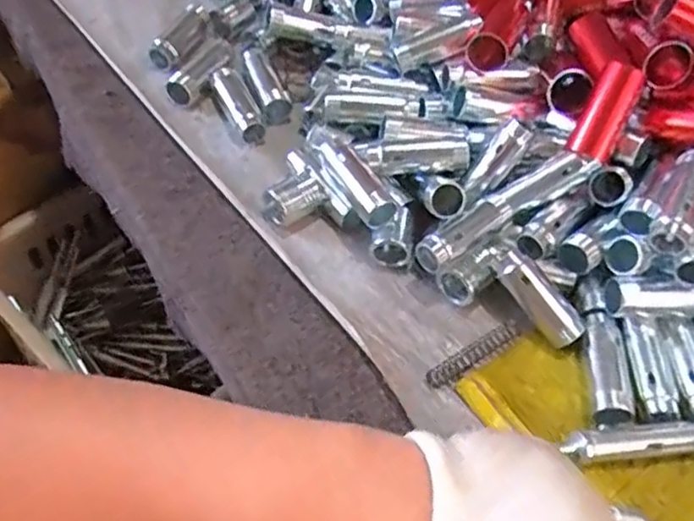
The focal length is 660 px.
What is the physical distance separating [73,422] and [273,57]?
1.261 feet

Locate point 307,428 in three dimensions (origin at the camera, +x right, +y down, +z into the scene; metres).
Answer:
(-0.015, 0.065, 0.252)

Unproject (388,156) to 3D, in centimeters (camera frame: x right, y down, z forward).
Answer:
(2.9, -7.2, 45.3)

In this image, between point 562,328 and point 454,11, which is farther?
point 454,11

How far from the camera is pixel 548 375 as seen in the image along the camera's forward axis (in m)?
0.410

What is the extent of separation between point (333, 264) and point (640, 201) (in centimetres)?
20.6

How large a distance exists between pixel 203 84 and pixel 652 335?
38.3 cm

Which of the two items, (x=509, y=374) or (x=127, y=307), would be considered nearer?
(x=509, y=374)

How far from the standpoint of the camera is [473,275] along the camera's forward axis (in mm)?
432

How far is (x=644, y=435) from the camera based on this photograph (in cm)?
38.1

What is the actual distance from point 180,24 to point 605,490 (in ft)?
1.595

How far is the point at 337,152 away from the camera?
452 mm

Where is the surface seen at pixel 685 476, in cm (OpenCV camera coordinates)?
(19.8, 12.7, 38.4)

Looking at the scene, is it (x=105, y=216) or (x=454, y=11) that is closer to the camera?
(x=454, y=11)

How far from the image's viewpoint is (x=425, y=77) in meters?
0.509

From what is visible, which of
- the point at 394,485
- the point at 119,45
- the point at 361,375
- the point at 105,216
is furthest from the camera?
the point at 105,216

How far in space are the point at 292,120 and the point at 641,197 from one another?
26.9 centimetres

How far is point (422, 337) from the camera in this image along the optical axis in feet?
1.382

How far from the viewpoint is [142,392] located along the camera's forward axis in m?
0.272

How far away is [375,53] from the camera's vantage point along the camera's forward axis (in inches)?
20.80

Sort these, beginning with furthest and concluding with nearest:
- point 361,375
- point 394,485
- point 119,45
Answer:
point 119,45 → point 361,375 → point 394,485

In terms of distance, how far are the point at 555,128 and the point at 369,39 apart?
17.2cm

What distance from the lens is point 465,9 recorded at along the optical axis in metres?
0.518
